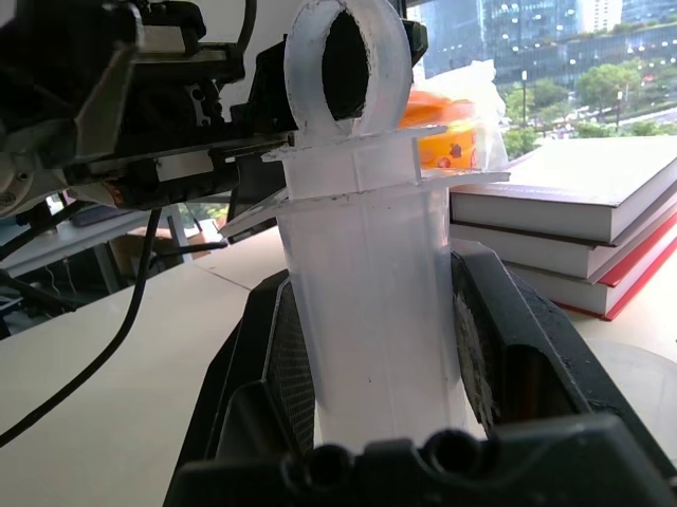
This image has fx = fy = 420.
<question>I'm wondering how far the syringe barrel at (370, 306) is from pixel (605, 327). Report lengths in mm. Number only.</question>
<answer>361</answer>
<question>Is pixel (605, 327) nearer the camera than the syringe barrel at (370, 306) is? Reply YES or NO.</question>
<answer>NO</answer>
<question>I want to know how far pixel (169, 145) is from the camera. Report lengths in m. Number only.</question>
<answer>0.137</answer>
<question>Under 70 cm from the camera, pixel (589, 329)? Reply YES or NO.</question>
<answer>YES</answer>
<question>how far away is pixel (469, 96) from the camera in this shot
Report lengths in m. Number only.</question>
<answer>0.543</answer>
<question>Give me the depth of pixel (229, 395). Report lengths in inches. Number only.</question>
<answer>2.4</answer>
